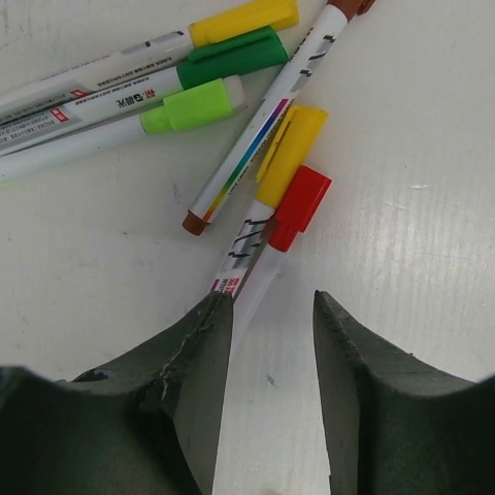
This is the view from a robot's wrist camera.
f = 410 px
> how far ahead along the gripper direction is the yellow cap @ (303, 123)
5.3 cm
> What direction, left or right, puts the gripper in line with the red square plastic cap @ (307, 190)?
Right
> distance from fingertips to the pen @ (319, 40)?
9.7 cm
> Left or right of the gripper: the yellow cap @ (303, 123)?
Right
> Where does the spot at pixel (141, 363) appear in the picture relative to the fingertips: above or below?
Below
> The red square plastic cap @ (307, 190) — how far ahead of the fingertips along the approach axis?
3.6 cm
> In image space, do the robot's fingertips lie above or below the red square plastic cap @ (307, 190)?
Below
